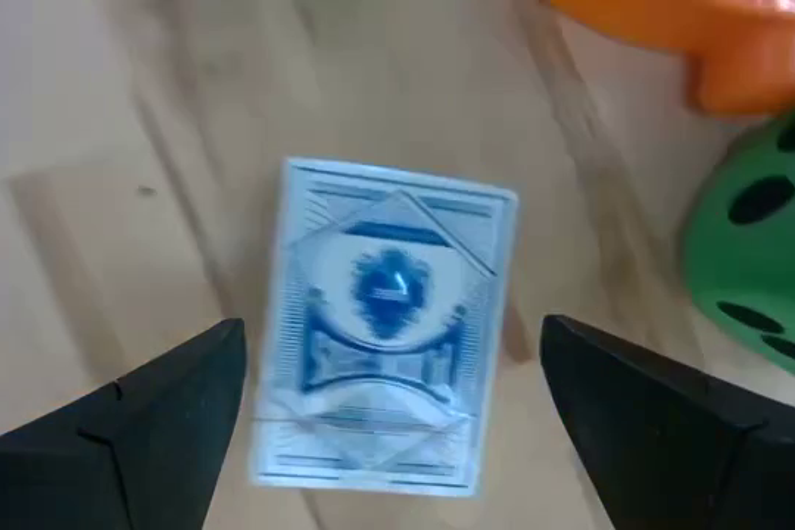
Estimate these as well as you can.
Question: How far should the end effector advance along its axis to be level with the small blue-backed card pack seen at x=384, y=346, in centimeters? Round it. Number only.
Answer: 2

